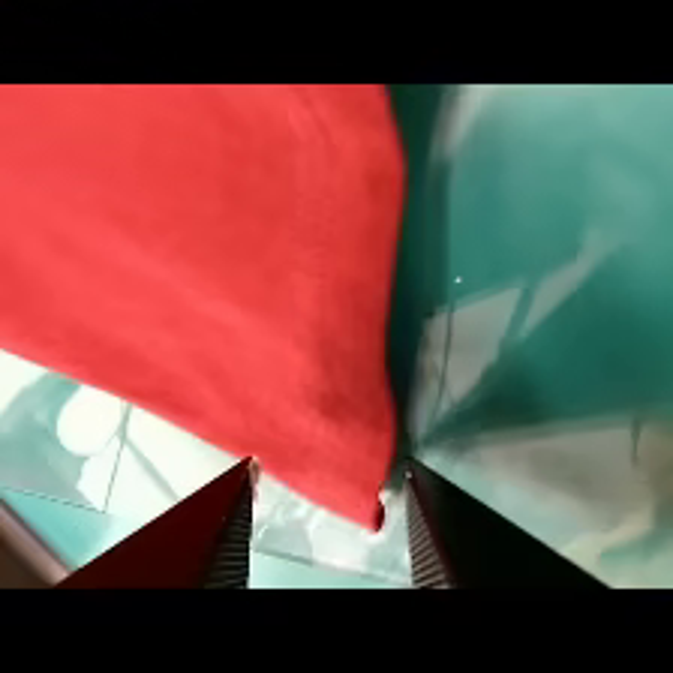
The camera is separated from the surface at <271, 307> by 17.2 centimeters.
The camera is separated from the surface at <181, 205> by 16.3 centimeters.
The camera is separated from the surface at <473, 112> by 13.0 centimeters.
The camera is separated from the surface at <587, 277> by 14.0 centimeters.
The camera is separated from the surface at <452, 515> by 13.6 centimeters.
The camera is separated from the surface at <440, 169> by 14.0 centimeters.
